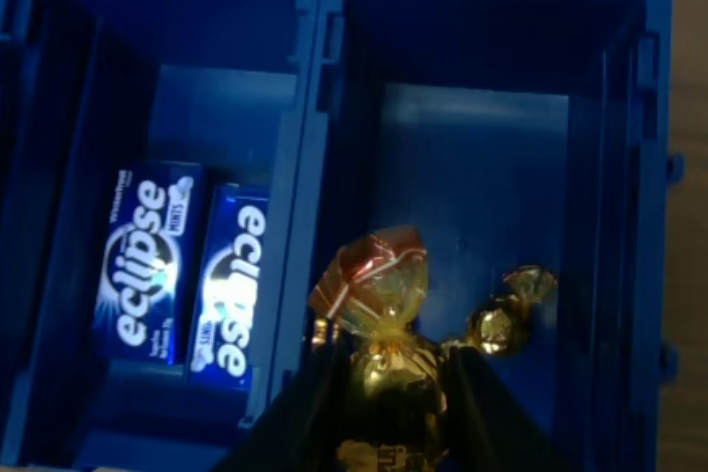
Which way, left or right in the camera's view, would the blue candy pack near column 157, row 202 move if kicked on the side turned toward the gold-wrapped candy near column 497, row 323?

Left

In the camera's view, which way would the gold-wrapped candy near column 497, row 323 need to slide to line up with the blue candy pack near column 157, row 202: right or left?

Left

